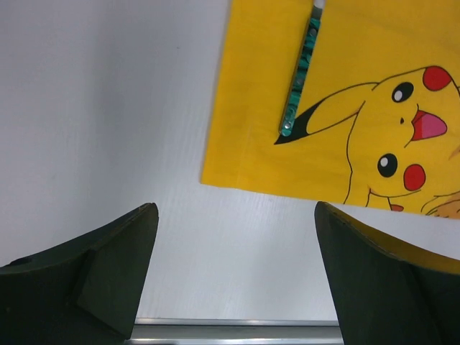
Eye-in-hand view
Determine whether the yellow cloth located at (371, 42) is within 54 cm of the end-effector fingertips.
yes
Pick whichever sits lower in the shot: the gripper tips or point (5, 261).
point (5, 261)
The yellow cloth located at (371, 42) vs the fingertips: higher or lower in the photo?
higher
